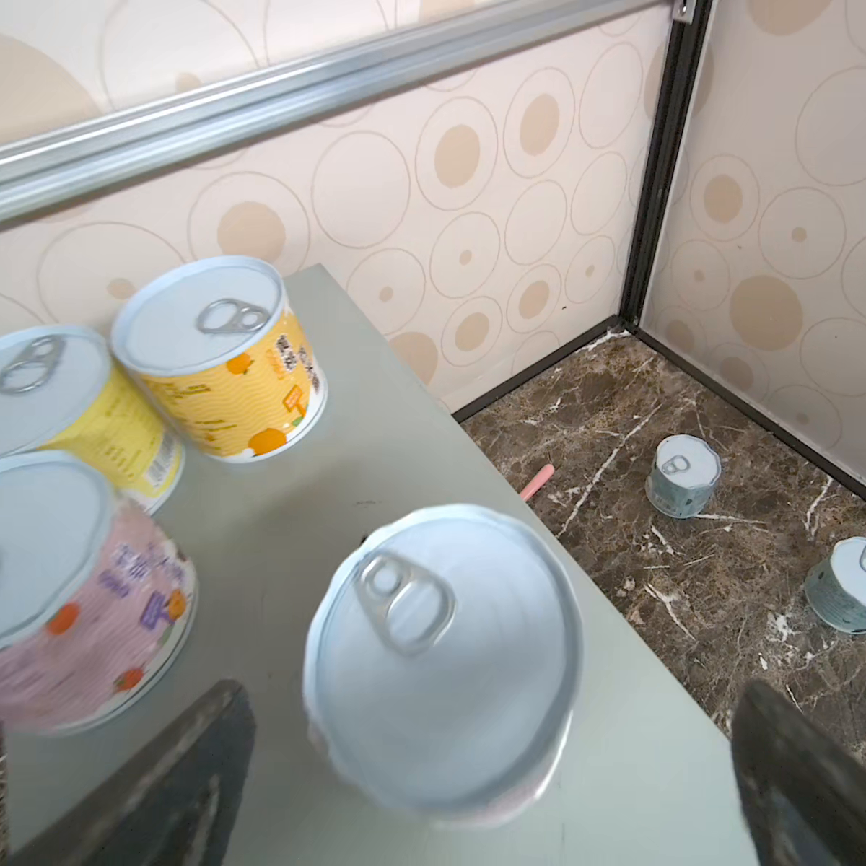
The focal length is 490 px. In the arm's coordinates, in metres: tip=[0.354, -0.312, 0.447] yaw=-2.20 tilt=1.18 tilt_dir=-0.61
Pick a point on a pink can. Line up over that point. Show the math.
Pink can: pixel (14, 605)
Where the gripper would land: (493, 746)
Gap right in the image ≈ -0.143 m
Gap up in the image ≈ 0.037 m
Image right, in the arm's axes = (cos(yaw), sin(yaw)) = (cos(-2.20), sin(-2.20)) = (-0.589, -0.808)
Image up, in the arm's axes = (-sin(yaw), cos(yaw)) = (0.808, -0.589)
Move = gap right × image right + gap up × image up = -0.143 × (-0.589, -0.808) + 0.037 × (0.808, -0.589) = (0.114, 0.094) m
New position = tip + move = (0.354, -0.312) + (0.114, 0.094) = (0.468, -0.218) m
Length of the move = √(0.114² + 0.094²) = 0.148 m
Lined up before the move (within 0.02 m)? 0.148 ≥ 0.02, so no
